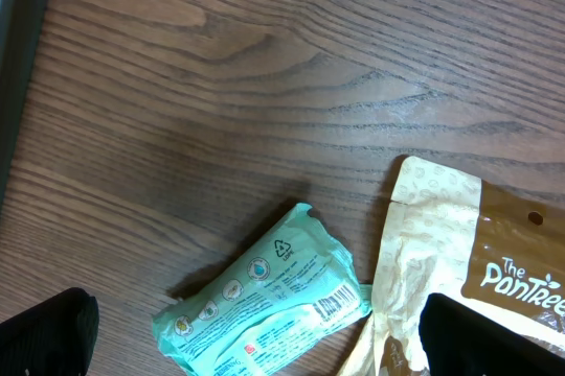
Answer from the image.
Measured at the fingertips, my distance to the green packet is 105 mm.
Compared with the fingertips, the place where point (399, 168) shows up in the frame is higher.
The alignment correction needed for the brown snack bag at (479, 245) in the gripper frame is 116 mm right and 30 mm down.
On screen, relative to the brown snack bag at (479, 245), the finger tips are lower.
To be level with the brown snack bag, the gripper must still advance 72 mm.
